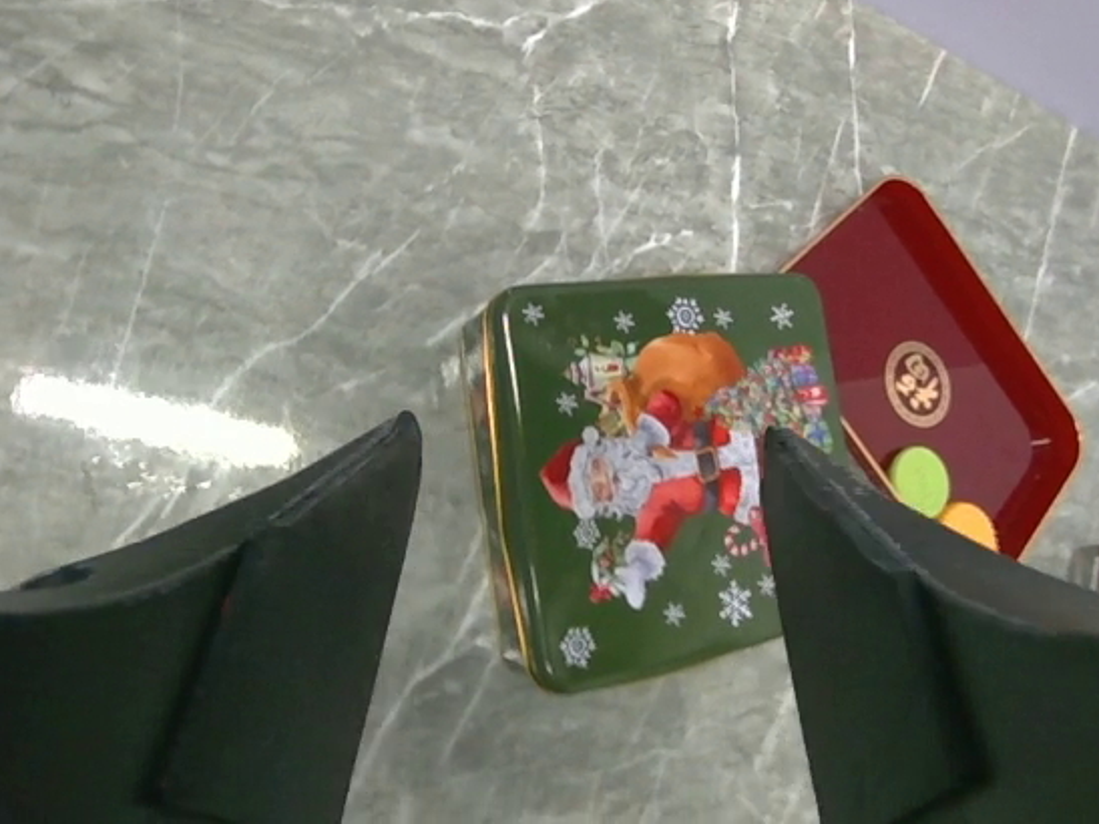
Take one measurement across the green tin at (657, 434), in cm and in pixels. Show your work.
Physical size ≈ 16.8 cm
Opposite edges: (636, 280), (689, 664)
Apparent size = √((689 − 636)² + (664 − 280)²) = 388 px
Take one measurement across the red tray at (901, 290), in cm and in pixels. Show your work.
Physical size ≈ 23.7 cm
Opposite edges: (826, 230), (1034, 536)
Apparent size = √((1034 − 826)² + (536 − 230)²) = 370 px
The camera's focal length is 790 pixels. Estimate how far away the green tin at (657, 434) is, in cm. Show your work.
Depth = focal length × physical size / apparent size = 790 × 16.8 / 388 = 34.2 cm
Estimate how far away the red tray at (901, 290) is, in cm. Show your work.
Depth = focal length × physical size / apparent size = 790 × 23.7 / 370 = 50.6 cm
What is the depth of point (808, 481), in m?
0.113
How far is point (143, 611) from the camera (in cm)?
6.4
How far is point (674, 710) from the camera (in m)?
0.390
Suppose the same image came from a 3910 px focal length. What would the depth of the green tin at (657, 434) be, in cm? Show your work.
Depth = focal length × physical size / apparent size = 3910 × 16.8 / 388 = 169.3 cm
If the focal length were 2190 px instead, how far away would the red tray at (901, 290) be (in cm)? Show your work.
Depth = focal length × physical size / apparent size = 2190 × 23.7 / 370 = 140.3 cm
